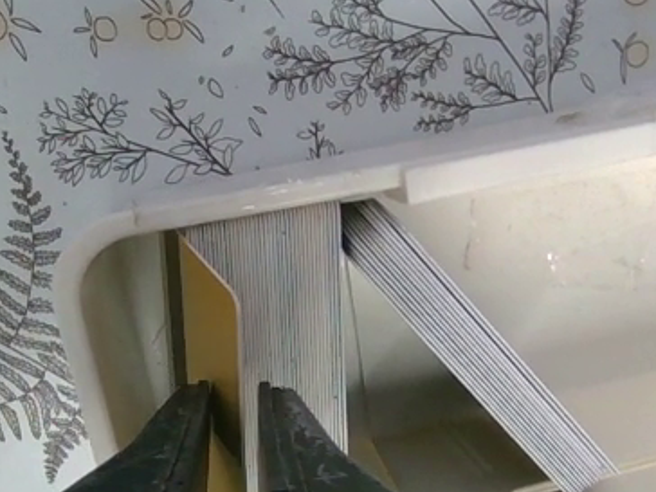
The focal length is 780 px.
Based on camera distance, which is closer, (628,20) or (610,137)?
(610,137)

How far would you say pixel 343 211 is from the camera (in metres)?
0.158

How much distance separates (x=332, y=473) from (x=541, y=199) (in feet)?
0.482

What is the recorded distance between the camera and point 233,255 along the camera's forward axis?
152 millimetres

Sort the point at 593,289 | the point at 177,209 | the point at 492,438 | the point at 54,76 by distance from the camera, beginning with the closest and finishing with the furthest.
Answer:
the point at 177,209 → the point at 54,76 → the point at 492,438 → the point at 593,289

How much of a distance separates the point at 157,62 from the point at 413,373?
0.110m

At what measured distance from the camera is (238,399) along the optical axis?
13.9cm

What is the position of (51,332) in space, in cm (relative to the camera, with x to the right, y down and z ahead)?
(-7.5, 2.3, 20.2)

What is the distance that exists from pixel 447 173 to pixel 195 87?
77 mm

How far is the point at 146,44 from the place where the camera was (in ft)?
0.635

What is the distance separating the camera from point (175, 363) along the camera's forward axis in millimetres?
175

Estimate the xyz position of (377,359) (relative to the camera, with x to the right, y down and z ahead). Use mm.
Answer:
(13, 32, 221)

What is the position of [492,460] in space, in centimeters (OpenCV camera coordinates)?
(4.3, 5.7, 20.6)

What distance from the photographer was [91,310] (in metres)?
0.149

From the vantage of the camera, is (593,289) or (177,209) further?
(593,289)

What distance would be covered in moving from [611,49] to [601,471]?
115 mm

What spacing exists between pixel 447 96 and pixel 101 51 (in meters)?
0.091

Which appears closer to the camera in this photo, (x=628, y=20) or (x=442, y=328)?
(x=442, y=328)

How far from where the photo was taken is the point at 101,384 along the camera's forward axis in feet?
0.485

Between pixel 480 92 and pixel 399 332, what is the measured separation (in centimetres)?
6.9

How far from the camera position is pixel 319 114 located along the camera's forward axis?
0.683 feet

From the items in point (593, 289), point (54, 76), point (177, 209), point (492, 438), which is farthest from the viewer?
point (593, 289)

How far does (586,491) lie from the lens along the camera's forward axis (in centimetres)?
18.9
